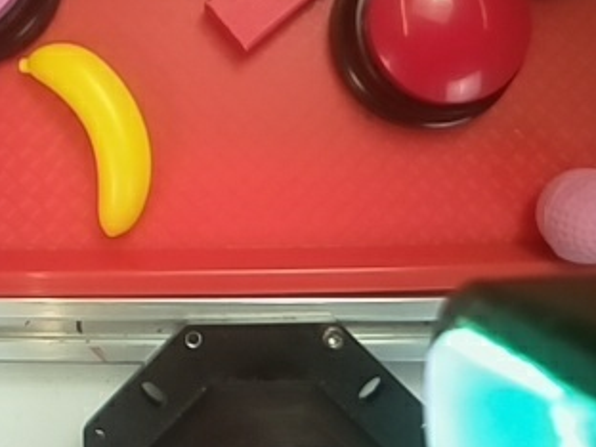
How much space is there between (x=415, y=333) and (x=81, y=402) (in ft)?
0.50

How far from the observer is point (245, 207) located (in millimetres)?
285

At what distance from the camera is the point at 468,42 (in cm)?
26.6

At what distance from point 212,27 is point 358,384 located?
0.17m

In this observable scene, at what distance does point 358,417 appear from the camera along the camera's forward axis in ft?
0.90

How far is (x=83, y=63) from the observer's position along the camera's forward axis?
25.2 centimetres

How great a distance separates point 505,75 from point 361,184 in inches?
3.02

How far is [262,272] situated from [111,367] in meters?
0.08

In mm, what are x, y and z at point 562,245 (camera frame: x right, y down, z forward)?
(117, 10, 295)

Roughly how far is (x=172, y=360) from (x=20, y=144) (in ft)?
0.38

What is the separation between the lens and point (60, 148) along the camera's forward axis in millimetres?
270

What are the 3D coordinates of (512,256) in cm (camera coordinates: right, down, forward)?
(9.7, 1.5, 30.1)

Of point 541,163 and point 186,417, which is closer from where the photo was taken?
point 186,417

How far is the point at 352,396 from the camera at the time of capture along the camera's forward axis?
0.28 metres

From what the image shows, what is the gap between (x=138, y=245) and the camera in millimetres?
278

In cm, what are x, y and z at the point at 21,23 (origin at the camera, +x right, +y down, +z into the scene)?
(-11.7, -8.5, 25.0)

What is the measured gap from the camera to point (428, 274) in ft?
0.95

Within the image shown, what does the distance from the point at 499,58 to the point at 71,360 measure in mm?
226

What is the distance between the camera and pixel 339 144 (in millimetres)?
291
